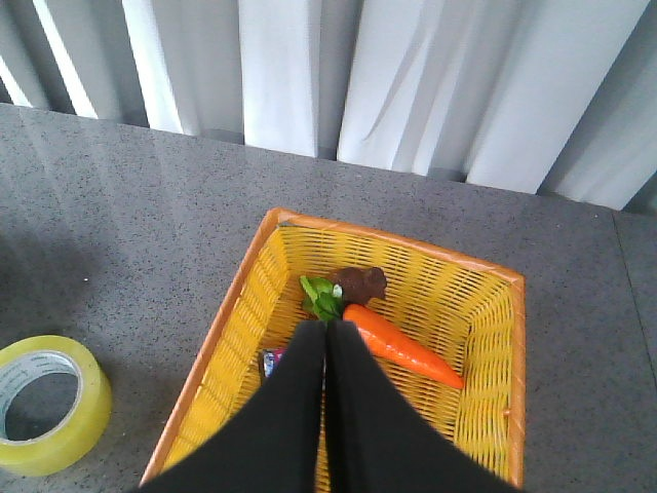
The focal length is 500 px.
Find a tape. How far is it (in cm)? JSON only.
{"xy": [31, 358], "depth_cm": 46.0}
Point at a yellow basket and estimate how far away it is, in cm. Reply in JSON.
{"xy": [459, 303], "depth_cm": 55.6}
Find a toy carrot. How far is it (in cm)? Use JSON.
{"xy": [386, 341], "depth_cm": 49.7}
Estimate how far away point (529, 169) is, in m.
0.657
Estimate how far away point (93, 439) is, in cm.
45.4
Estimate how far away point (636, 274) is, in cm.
63.4
